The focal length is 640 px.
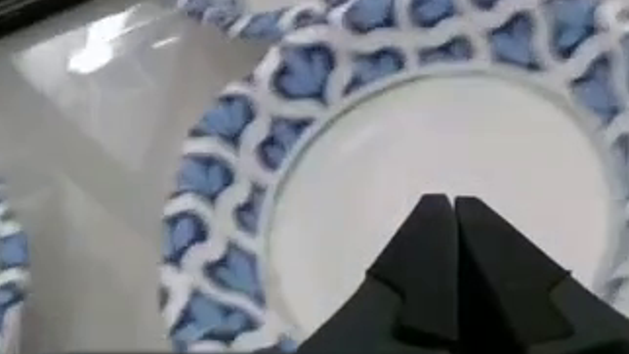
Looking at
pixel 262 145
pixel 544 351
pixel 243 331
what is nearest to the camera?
pixel 544 351

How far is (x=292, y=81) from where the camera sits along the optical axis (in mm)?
254

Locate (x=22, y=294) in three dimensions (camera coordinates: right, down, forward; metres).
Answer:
(-0.107, 0.043, 0.251)

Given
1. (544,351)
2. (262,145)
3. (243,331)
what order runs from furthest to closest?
1. (262,145)
2. (243,331)
3. (544,351)

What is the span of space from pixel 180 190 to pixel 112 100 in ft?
0.595

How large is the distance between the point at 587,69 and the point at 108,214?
234 millimetres

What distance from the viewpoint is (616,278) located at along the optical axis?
178 mm

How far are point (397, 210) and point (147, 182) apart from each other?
14.5 centimetres

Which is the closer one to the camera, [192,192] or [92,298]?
[192,192]

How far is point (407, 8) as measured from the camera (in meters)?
0.247

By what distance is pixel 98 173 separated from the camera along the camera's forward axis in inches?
13.78

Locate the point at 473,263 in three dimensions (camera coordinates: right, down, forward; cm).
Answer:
(2.0, 1.1, 7.8)

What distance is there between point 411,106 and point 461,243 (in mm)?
181

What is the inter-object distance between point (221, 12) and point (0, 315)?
16.0 cm

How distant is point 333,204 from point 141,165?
0.131m

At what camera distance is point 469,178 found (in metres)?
0.236

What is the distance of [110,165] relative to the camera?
349mm

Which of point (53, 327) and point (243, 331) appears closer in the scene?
point (243, 331)

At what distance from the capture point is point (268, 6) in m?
0.355

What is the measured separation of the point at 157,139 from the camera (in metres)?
0.346

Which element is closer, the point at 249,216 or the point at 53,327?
the point at 249,216

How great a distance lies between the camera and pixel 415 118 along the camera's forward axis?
25.7 cm

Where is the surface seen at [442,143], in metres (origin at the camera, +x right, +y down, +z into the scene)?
(0.052, -0.013, 0.248)
